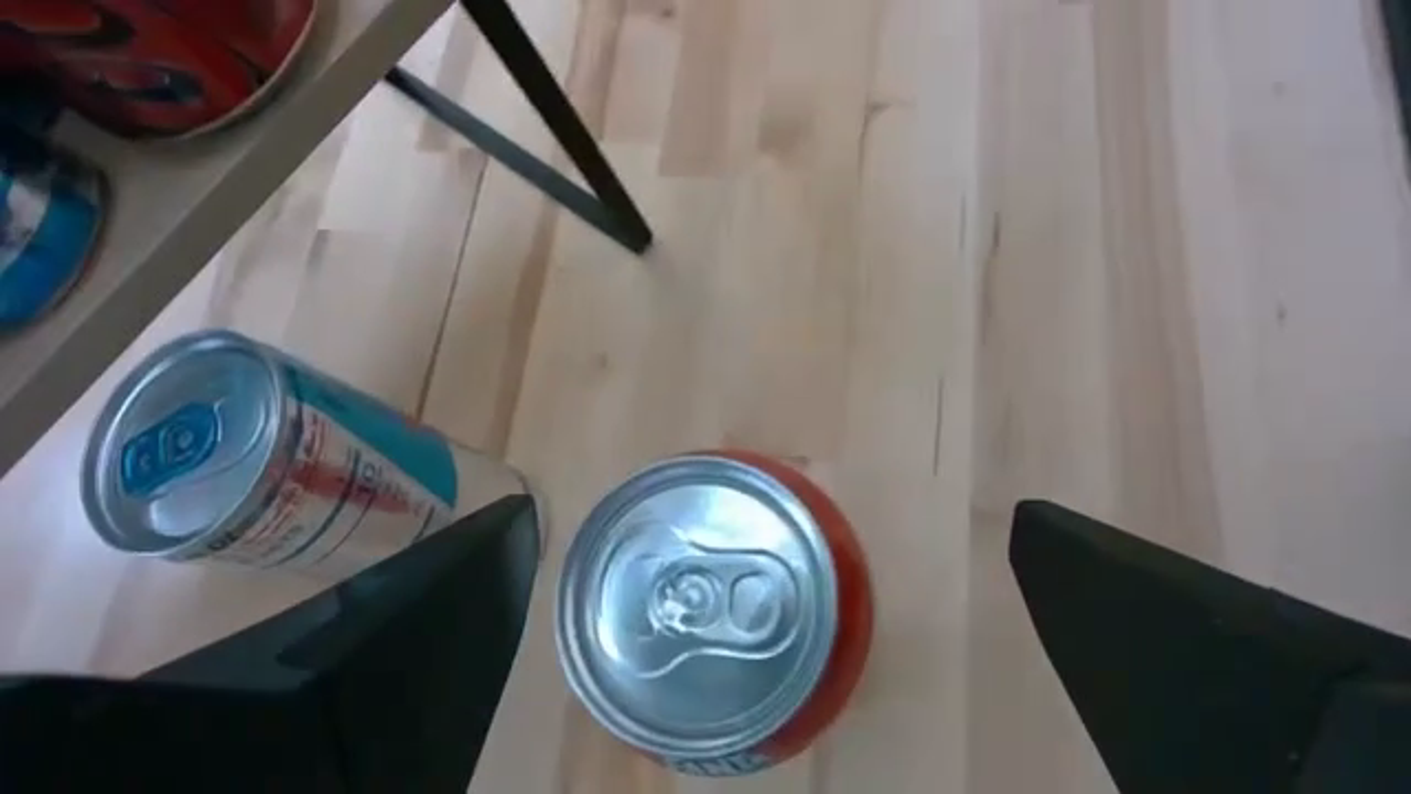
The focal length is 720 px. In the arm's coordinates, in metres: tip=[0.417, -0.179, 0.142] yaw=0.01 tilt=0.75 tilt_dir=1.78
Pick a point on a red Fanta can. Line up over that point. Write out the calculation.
Red Fanta can: at (711, 614)
Spot straight below the gripper: (789, 550)
Offset right in the image ≈ -0.015 m
Offset up in the image ≈ -0.010 m
Image right, in the arm's axes = (cos(yaw), sin(yaw)) = (cos(0.01), sin(0.01)) = (1.000, 0.010)
Image up, in the arm's axes = (-sin(yaw), cos(yaw)) = (-0.010, 1.000)
Move = offset right × image right + offset up × image up = -0.015 × (1.000, 0.010) + (-0.010) × (-0.010, 1.000) = (-0.015, -0.010) m
Target = tip + move = (0.417, -0.179) + (-0.015, -0.010) = (0.402, -0.189) m
Distance to move = √((-0.015)² + (-0.010)²) = 0.018 m
Lined up to begin with (within 0.02 m)? 0.018 < 0.02, so yes
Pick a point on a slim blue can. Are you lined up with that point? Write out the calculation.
Slim blue can: at (245, 459)
Spot straight below the gripper: (789, 550)
Offset right in the image ≈ -0.113 m
Offset up in the image ≈ 0.022 m
Image right, in the arm's axes = (cos(yaw), sin(yaw)) = (cos(0.01), sin(0.01)) = (1.000, 0.010)
Image up, in the arm's axes = (-sin(yaw), cos(yaw)) = (-0.010, 1.000)
Move = offset right × image right + offset up × image up = -0.113 × (1.000, 0.010) + 0.022 × (-0.010, 1.000) = (-0.113, 0.021) m
Target = tip + move = (0.417, -0.179) + (-0.113, 0.021) = (0.304, -0.158) m
Distance to move = √((-0.113)² + 0.021²) = 0.115 m
Lined up (within 0.02 m)? 0.115 ≥ 0.02, so no
